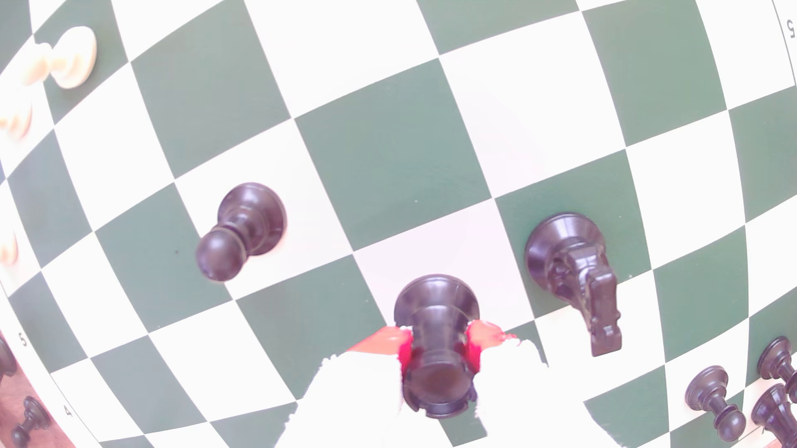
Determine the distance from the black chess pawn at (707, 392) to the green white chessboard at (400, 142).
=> roughly 12.9 centimeters
